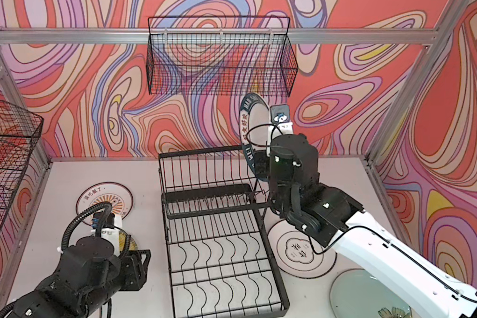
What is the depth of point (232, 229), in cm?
101.3
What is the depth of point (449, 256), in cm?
89.6
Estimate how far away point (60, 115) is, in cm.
112.4
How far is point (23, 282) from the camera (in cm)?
93.9
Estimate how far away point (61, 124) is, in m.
1.145
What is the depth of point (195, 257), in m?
0.959
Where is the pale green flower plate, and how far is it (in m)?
(375, 316), 0.860 m
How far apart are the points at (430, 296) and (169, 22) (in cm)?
83.6
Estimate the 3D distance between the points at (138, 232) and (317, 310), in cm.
55.0
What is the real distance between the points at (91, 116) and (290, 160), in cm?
82.3
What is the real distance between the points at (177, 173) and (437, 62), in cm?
77.8
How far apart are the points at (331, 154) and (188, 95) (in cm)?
59.0
